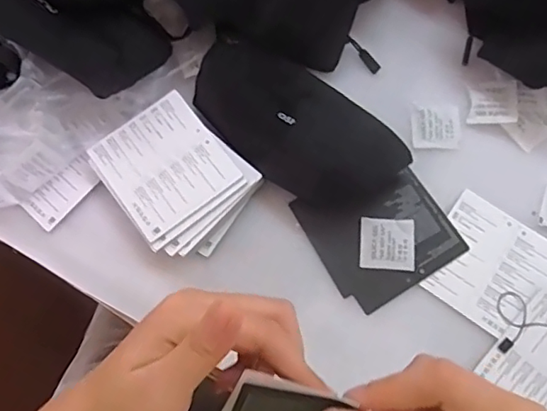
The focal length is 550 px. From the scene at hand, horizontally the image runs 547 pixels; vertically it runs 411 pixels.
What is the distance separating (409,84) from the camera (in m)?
0.476

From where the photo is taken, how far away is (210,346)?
222mm

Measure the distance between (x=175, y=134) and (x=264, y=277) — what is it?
0.454ft

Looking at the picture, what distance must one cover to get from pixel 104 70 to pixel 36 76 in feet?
0.171

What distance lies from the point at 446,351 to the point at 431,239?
8.6 centimetres

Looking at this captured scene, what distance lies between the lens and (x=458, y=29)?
48.9 cm

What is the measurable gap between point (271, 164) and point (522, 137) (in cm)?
21.1

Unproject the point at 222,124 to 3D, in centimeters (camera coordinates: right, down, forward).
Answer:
(-4.3, -6.9, 46.4)

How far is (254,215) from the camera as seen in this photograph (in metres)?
0.449

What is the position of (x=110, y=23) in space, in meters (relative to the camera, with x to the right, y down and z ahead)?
(-0.137, -0.153, 0.460)

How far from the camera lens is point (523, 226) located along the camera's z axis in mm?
438

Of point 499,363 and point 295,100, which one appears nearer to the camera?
point 499,363

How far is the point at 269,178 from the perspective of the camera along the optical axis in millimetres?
455

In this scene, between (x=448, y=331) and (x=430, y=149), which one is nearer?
(x=448, y=331)

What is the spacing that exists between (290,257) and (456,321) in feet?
0.446

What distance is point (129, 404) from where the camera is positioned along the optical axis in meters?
0.232

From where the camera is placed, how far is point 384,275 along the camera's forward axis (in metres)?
0.428

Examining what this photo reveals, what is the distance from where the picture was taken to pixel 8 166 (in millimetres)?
429

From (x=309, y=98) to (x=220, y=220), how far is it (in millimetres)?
126

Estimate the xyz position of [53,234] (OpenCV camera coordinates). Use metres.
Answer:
(-0.183, 0.024, 0.456)
